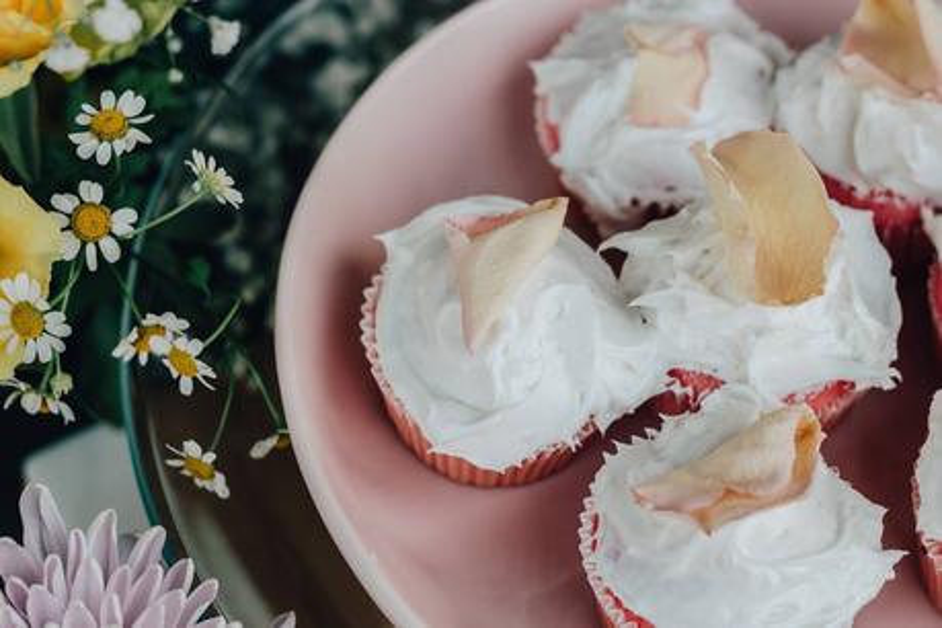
From the lens, the frosted cupcake top at pixel [752, 321] is about 60.5 cm away.
Relative to the camera, the daisy flower at pixel [91, 224] sits at a depth of 55.7 cm.
The segment joining the cupcake at pixel [501, 339] and the daisy flower at pixel [91, 224] has a length of 10.4 cm.
The 3D distance between the dried rose petal at pixel [743, 471] and the pink cupcake liner at pixel [444, 460] comes to 9.0 cm.
